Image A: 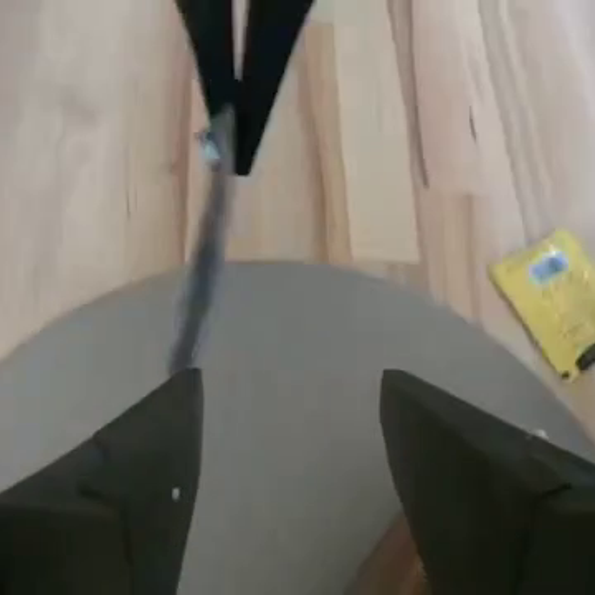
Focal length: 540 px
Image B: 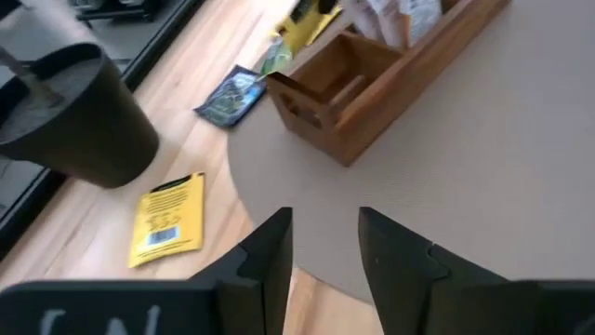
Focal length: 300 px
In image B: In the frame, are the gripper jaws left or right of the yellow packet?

Right

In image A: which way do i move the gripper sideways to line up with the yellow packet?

Right

